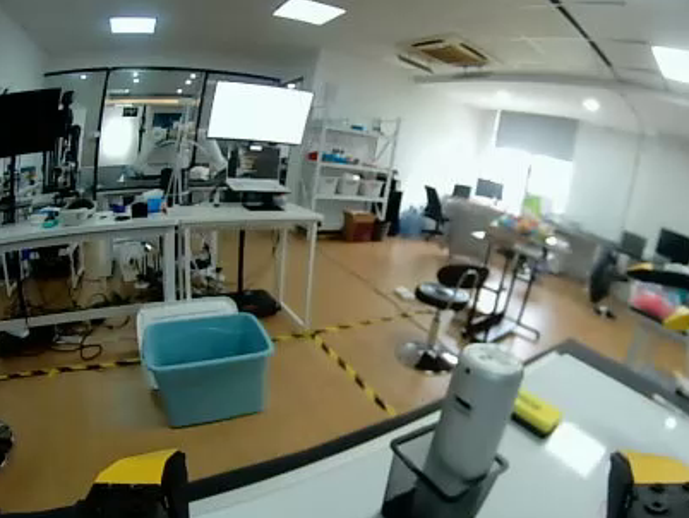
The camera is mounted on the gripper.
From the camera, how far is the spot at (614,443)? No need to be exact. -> 37 centimetres.
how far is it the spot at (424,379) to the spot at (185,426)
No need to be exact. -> 126 centimetres.
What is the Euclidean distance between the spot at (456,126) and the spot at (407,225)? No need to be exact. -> 189 centimetres.
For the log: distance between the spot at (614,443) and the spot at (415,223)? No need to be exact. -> 527 centimetres.
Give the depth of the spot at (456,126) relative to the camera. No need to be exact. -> 547 centimetres.
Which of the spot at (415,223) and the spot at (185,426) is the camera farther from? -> The spot at (415,223).
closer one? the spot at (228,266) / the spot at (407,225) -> The spot at (228,266).
